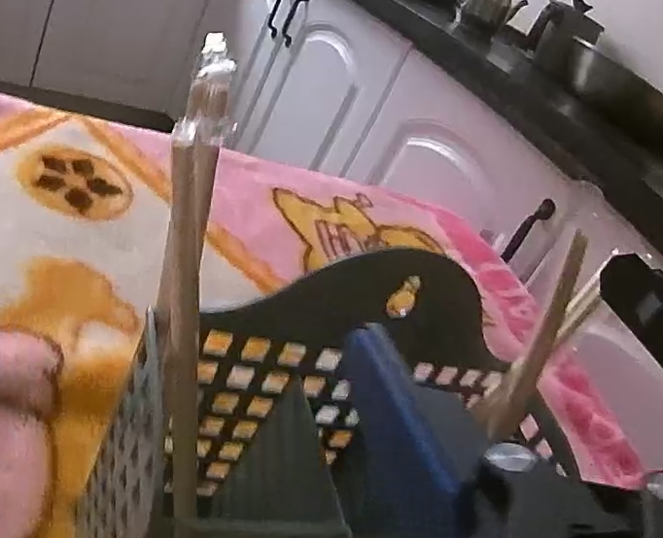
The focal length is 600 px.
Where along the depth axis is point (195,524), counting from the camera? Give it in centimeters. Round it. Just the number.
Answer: 15
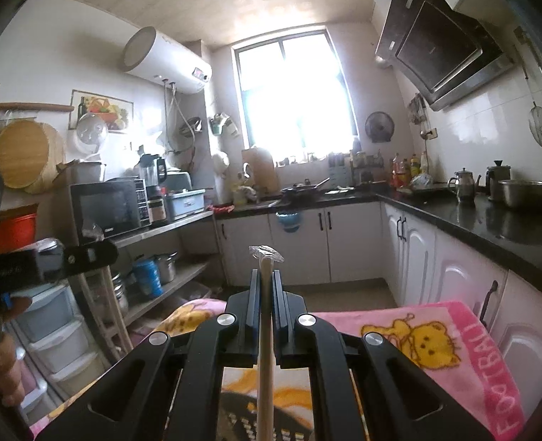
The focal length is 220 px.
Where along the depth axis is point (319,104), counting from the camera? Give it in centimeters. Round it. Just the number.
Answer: 196
